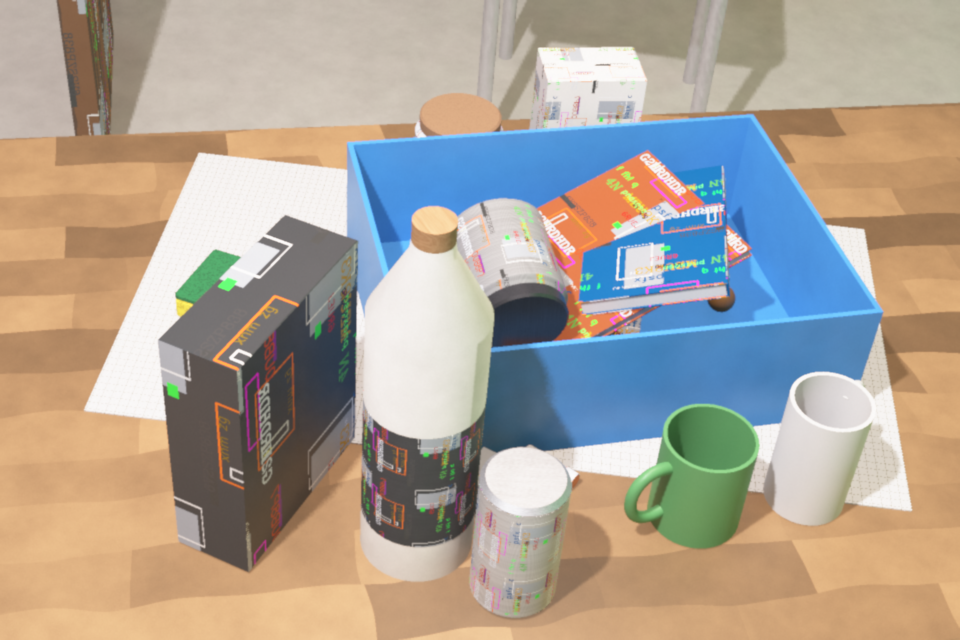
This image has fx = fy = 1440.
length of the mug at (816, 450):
4.9 inches
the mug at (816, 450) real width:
2.6 inches
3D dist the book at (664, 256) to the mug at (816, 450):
9.2 inches
